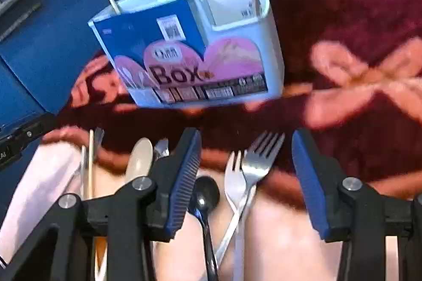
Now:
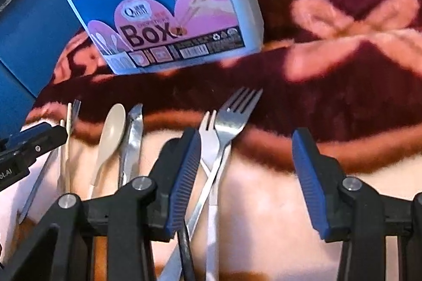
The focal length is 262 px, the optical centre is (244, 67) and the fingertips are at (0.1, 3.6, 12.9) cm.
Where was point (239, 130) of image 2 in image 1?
[264, 173]
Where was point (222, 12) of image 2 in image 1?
[250, 60]
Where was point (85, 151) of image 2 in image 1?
[109, 180]
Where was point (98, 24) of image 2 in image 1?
[126, 60]
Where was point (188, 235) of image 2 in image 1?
[215, 263]
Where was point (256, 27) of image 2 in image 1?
[278, 71]
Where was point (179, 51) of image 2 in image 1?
[205, 91]
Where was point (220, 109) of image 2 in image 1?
[246, 151]
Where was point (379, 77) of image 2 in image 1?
[390, 126]
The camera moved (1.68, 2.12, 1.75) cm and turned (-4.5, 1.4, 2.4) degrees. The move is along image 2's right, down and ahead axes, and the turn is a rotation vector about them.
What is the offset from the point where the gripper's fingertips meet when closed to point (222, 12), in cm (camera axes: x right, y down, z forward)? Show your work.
Same point in image 1: (250, 60)
Lens distortion: small
Corrected for the turn = (250, 60) rotated by (4.5, -1.4, -2.4) degrees = (243, 39)
Shift in y = 39 - 12 = 27 px
Pixels from centre = 39 - 67 = -28 px
Depth = (focal length * move down - pixels from centre * move ahead) / shift = (262 * 2.12 - (-28) * 1.75) / 27 = (555.44 - (-49)) / 27 = 604.44 / 27 = 22.4 cm
Right of the camera = (x - centre x) * depth / focal length = (222 - 244) * 22.4 / 262 = -1.9 cm
Down from the camera = (y - centre y) * depth / focal length = (12 - 67) * 22.4 / 262 = -4.7 cm
From the fingertips = (right, down, depth) - fingertips = (-1.9, -4.7, 22.4) - (0.1, 3.6, 12.9) = (-2.0, -8.3, 9.5) cm
Is that point where the fingertips would close? no
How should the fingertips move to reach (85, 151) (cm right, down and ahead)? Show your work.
Same point in image 1: (109, 180)
Lens distortion: too large to triangulate
Estimated depth ~ 21.3 cm
Right of the camera ~ -15.7 cm
Down from the camera ~ 8.3 cm
From the fingertips = (right, down, depth) - fingertips = (-15.7, 8.3, 21.3) - (0.1, 3.6, 12.9) = (-15.8, 4.7, 8.4) cm
Is that point where the fingertips would close? no
